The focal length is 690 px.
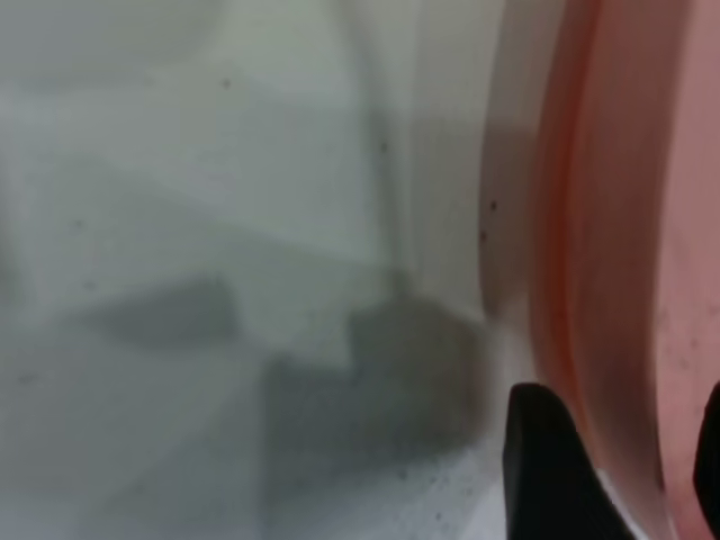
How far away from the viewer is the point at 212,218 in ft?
0.28

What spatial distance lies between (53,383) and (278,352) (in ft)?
0.10

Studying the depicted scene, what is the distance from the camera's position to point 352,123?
98mm

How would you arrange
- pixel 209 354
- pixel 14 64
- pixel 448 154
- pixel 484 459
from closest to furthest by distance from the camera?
pixel 14 64, pixel 209 354, pixel 448 154, pixel 484 459

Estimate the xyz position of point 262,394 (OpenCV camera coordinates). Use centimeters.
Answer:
(-1.5, 1.7, 9.8)

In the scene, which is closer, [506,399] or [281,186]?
[281,186]

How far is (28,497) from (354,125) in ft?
0.21

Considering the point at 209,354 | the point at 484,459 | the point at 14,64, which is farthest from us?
the point at 484,459

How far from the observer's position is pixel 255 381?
97mm

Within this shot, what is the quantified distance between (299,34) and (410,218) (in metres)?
0.03

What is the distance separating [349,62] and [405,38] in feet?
0.04

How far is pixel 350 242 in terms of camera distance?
4.03 inches

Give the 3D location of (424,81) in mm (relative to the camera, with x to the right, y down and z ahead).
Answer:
(9, -30, 106)

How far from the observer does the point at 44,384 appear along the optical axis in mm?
81

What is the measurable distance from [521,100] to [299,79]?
48 millimetres

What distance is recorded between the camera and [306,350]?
0.340 feet

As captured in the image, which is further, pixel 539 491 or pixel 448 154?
pixel 448 154

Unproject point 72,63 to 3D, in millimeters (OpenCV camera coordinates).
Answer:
(-32, -23, 75)

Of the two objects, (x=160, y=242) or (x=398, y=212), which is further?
(x=398, y=212)

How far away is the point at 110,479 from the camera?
88 mm

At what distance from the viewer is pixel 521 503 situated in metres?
0.09

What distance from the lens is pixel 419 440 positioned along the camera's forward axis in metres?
0.12

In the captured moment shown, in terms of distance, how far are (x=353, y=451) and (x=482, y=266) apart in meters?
0.04
